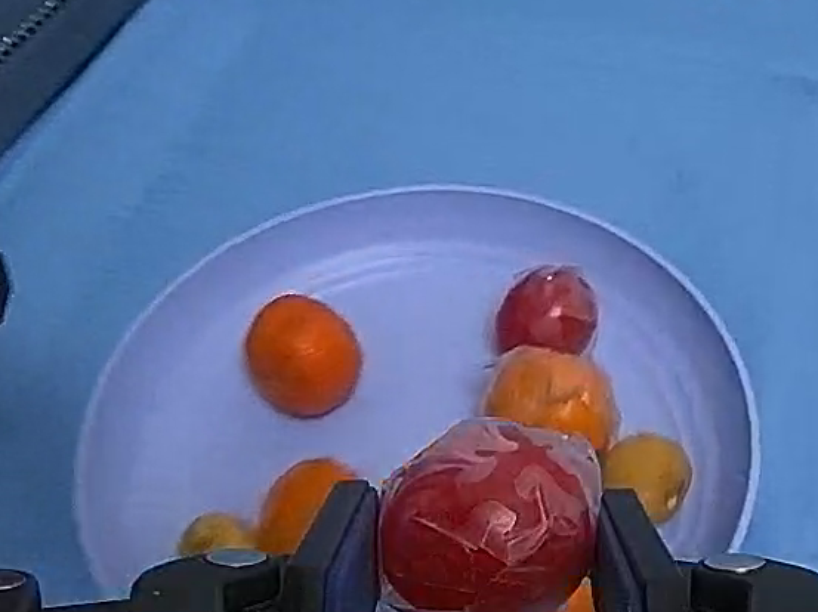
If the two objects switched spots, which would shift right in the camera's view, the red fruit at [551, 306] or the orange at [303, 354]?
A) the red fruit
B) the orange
B)
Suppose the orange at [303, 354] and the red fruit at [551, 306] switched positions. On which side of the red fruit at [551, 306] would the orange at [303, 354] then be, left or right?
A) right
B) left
A)
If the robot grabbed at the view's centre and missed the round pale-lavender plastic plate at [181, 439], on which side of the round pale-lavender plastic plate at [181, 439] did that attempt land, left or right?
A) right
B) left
A)
